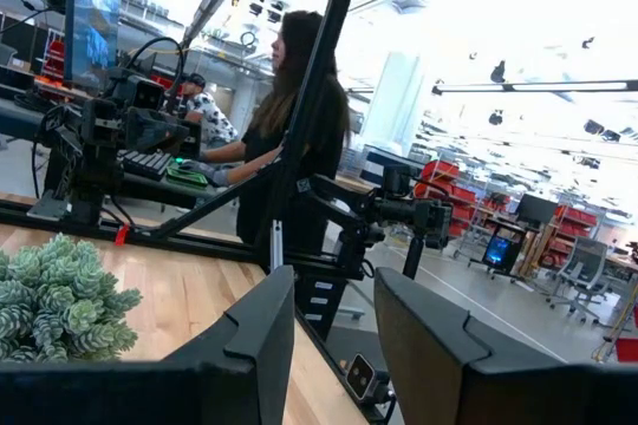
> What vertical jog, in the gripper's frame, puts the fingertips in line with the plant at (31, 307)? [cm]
Down 9.9 cm
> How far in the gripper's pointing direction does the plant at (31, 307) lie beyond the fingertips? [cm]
About 13.5 cm
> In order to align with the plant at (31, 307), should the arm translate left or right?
Left
